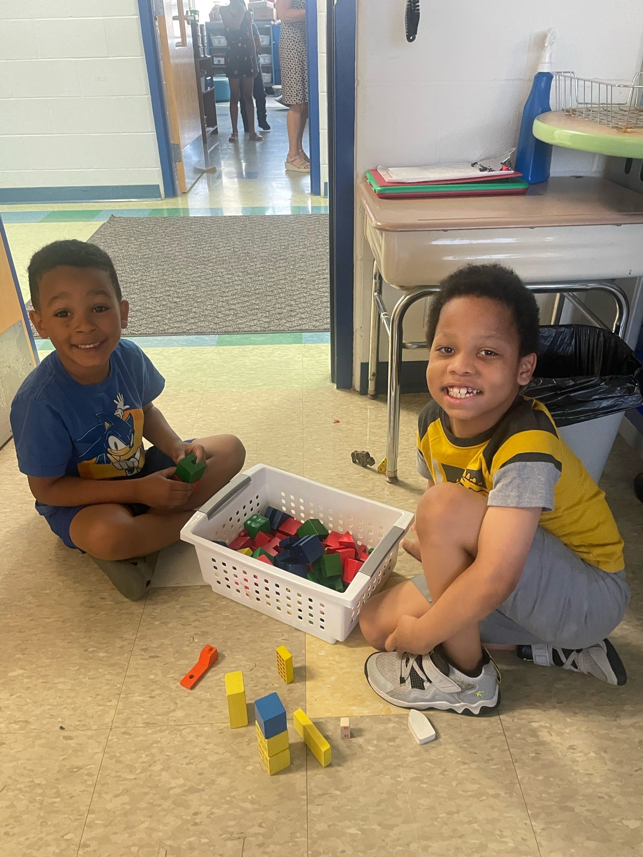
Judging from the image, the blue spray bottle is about 0.3 m long.
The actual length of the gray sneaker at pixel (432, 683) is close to 0.2 m.
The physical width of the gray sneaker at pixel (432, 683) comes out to 0.1 m.
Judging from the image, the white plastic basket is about 0.4 m long.
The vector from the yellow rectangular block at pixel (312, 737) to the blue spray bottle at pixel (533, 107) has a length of 1.3 m.
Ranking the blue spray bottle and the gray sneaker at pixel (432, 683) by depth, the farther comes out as the blue spray bottle.
